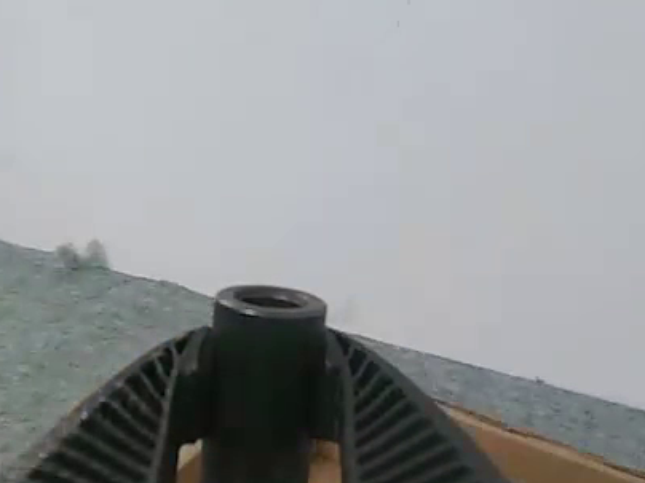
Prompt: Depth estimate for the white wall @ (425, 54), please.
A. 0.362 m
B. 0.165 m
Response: A

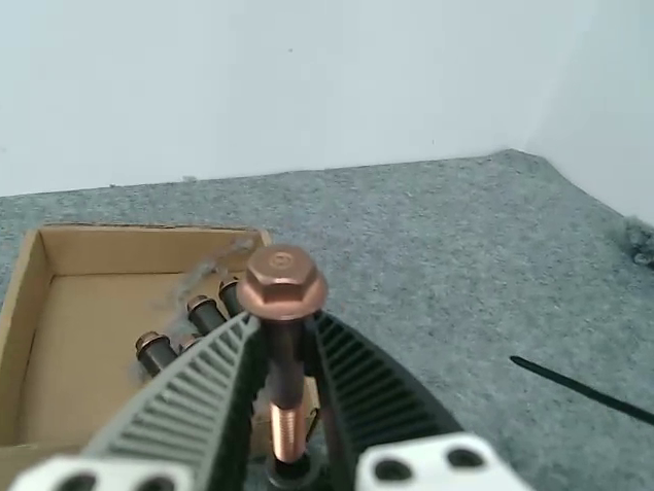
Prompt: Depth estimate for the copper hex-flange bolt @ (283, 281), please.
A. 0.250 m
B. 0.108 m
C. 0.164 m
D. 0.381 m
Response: B

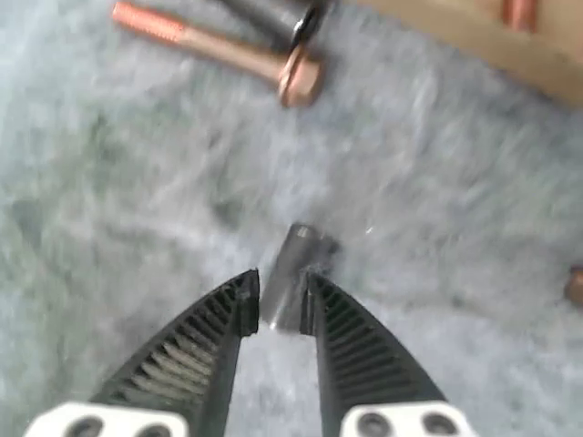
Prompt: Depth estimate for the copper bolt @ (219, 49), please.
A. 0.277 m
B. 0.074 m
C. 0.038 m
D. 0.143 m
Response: D

